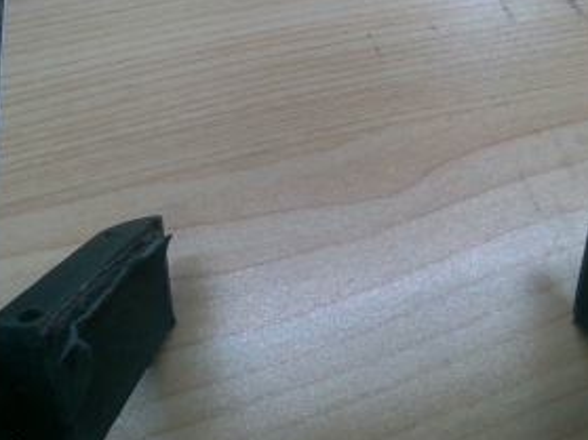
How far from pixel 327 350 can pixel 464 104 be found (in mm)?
74

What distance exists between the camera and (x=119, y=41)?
5.42 inches

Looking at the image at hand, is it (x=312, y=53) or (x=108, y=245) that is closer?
(x=108, y=245)

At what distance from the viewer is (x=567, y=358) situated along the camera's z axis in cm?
9.2

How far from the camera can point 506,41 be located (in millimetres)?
127

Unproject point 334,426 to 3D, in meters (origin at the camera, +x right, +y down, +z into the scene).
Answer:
(0.008, 0.041, 0.091)

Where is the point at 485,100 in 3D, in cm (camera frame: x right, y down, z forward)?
(5.2, -3.3, 12.0)

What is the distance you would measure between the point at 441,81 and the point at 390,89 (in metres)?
0.014

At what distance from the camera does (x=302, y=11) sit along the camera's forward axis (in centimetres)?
13.8

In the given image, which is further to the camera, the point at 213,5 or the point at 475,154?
the point at 213,5

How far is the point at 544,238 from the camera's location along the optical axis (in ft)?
0.338

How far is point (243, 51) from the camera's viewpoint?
13.3cm

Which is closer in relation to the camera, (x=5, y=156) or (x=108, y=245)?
(x=108, y=245)

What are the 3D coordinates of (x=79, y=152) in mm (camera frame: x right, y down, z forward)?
(-56, -18, 122)

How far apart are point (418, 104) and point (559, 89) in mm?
39

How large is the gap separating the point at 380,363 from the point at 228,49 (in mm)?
96

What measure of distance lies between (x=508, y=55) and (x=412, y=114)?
0.036 m

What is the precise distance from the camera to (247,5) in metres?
0.140

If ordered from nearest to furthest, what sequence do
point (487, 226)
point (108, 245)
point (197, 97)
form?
point (108, 245) → point (487, 226) → point (197, 97)

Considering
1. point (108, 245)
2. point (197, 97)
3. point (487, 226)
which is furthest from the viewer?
point (197, 97)

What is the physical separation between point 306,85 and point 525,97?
60 millimetres

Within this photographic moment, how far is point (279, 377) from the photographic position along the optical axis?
96mm

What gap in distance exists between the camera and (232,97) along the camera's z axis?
0.414ft
